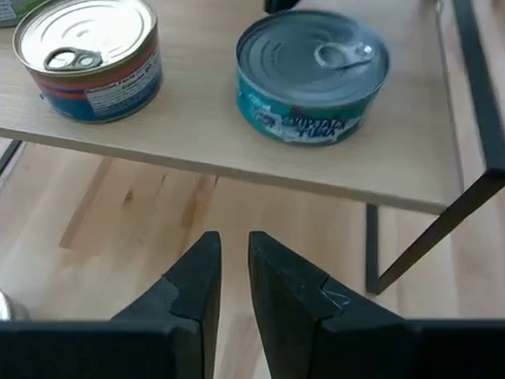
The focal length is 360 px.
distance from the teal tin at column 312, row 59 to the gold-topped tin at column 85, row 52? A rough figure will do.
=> Roughly 128mm.
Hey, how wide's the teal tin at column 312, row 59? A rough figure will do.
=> Roughly 78mm.
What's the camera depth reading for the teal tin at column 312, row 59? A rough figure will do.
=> Roughly 202mm.
